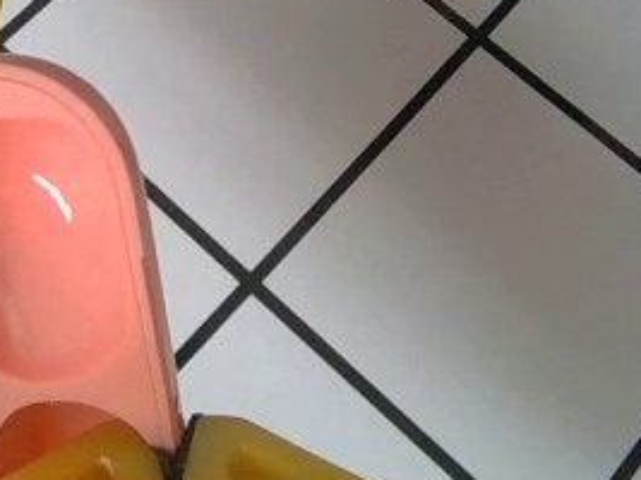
**Question:** What distance separates point (608, 272) from point (15, 226)?
A. 10.2 centimeters B. 14.9 centimeters C. 21.8 centimeters
**Answer:** C

**Question:** distance from camera to point (399, 466)?
A. 25.0 centimeters B. 17.8 centimeters
**Answer:** A

**Question:** Say how far the open lid near (20, 238) is from point (70, 145). (Unit: cm)
**Answer:** 1.2 centimeters.

**Question:** please estimate depth for the open lid near (20, 238)
A. 1.9 centimeters B. 3.9 centimeters C. 8.2 centimeters
**Answer:** C

**Question:** Give me the range from the camera to point (135, 27).
A. 26.6 centimeters B. 124.6 centimeters C. 57.6 centimeters
**Answer:** A

**Question:** How far does point (608, 272) lie from the point of view of this shot?
A. 16.7 centimeters B. 27.3 centimeters
**Answer:** B

**Question:** Report the depth value at point (70, 145).
A. 7.4 centimeters B. 3.7 centimeters
**Answer:** A

